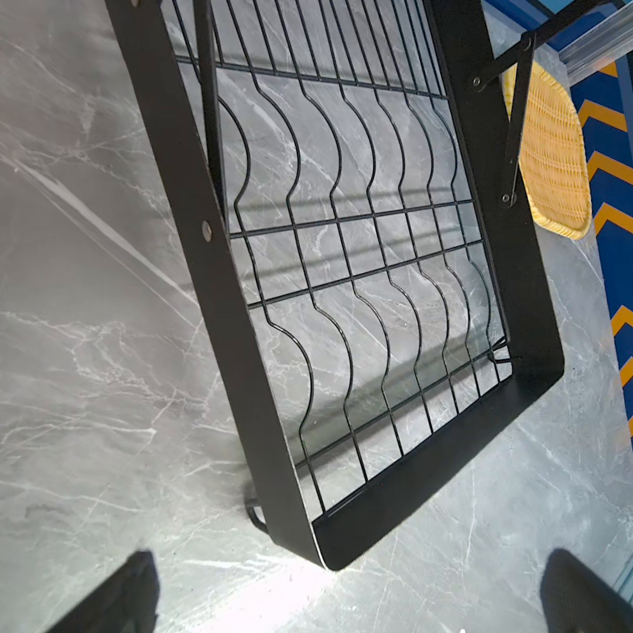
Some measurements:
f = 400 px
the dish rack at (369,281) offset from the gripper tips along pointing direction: 9in.
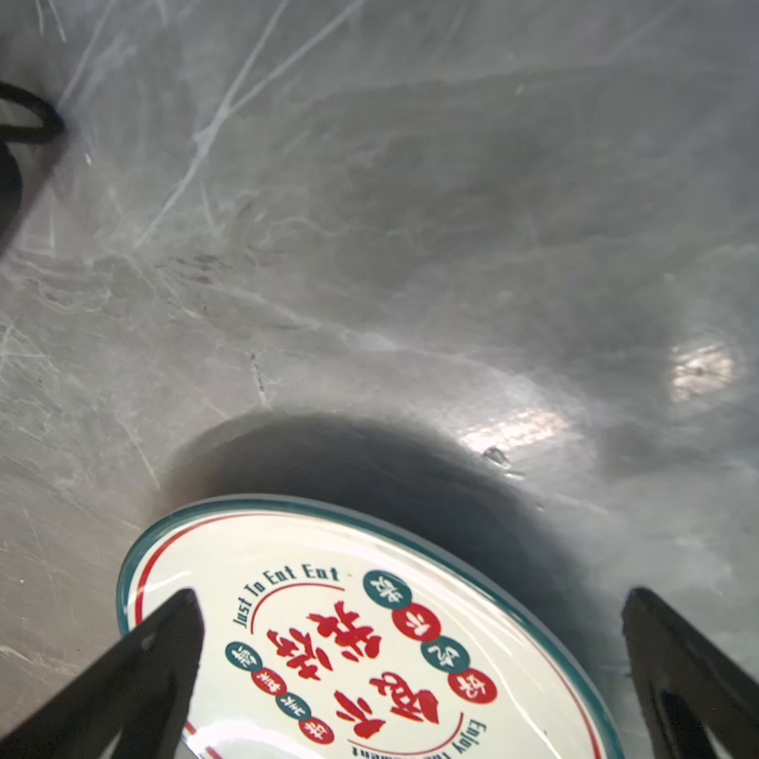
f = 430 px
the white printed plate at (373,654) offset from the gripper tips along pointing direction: 2in.
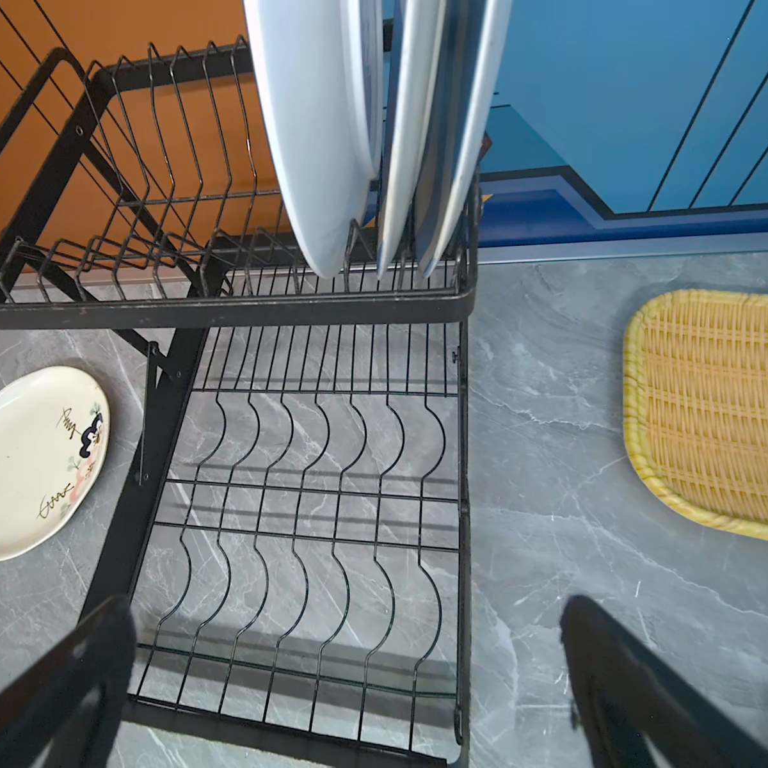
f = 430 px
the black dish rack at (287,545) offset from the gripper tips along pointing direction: 9in.
